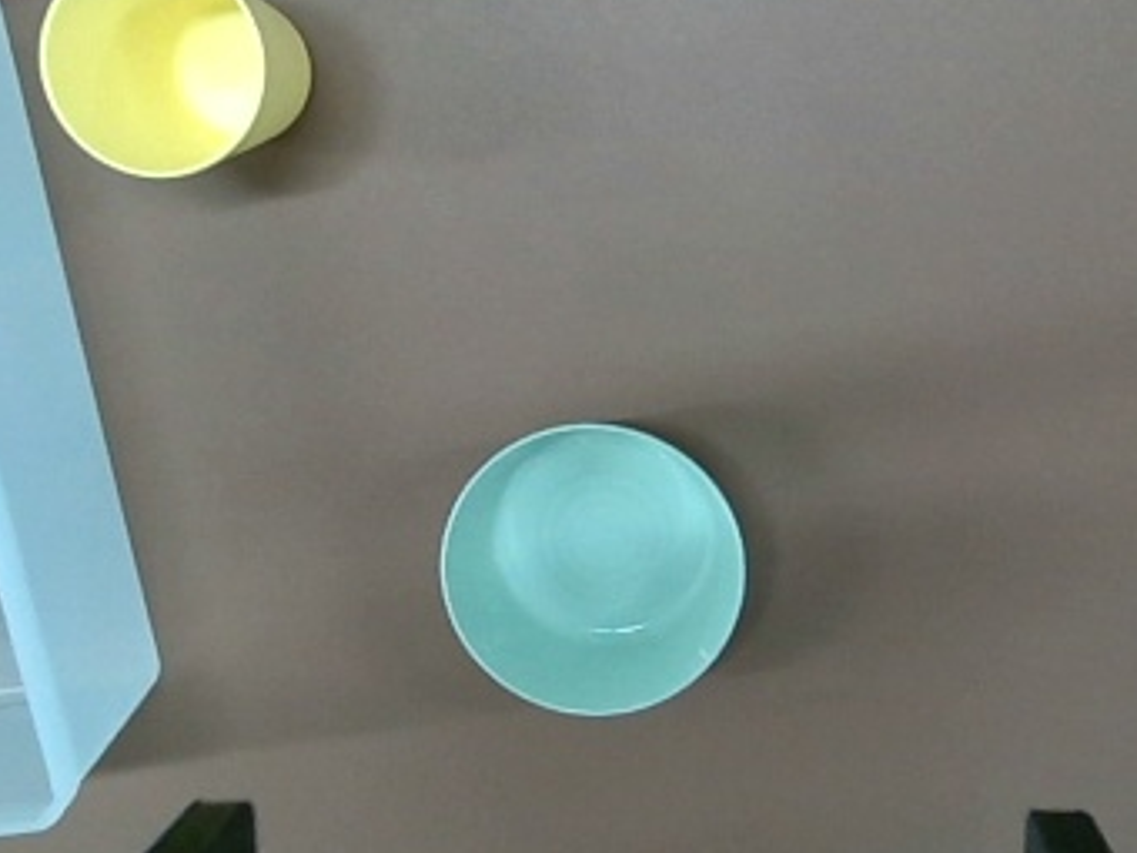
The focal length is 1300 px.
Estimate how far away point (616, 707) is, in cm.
52.4
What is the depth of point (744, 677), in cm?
57.0
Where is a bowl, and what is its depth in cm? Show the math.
Pixel: (593, 566)
Edge pixels: (486, 463), (701, 678)
Size in the image = sqrt((701 - 486)^2 + (678 - 463)^2) = 304 px
Actual size: about 12.4 cm
Distance = focal length * actual size / size in the image = 1300 * 12.4 / 304 = 53.0 cm
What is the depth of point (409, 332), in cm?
53.8
